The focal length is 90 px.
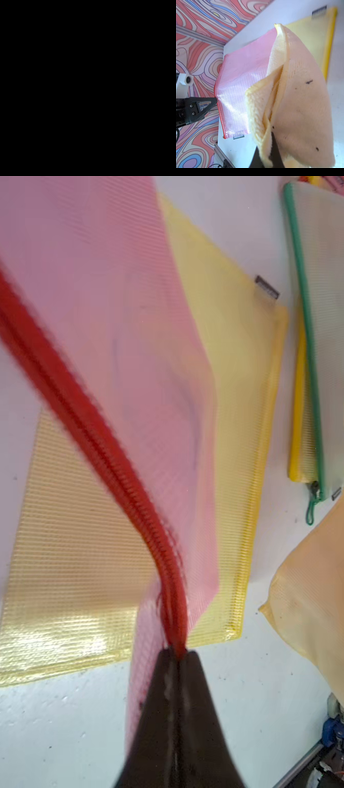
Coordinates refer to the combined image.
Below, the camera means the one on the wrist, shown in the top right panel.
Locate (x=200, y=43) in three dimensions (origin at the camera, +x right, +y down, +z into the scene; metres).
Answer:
(-0.403, -0.257, 0.698)

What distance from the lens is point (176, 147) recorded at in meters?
0.633

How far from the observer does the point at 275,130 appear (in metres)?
0.081

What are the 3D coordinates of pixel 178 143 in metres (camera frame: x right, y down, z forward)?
(-0.492, 0.340, 0.639)

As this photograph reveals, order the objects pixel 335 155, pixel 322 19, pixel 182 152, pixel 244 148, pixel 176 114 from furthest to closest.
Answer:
pixel 182 152 > pixel 244 148 > pixel 176 114 > pixel 322 19 > pixel 335 155

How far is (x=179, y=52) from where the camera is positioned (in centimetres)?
64.1

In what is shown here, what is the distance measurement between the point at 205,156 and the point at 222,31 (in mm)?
812

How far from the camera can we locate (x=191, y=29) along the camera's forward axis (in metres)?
0.673

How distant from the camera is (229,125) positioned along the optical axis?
0.944 feet

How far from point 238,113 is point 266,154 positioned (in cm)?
21.7

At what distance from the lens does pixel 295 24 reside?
0.290 metres

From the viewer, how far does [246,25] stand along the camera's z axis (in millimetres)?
538

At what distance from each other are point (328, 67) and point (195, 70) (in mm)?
760

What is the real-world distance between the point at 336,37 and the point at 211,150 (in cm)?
93.3

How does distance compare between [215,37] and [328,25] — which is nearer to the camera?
[328,25]

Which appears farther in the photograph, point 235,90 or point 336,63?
point 235,90

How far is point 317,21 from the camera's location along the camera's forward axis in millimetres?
236
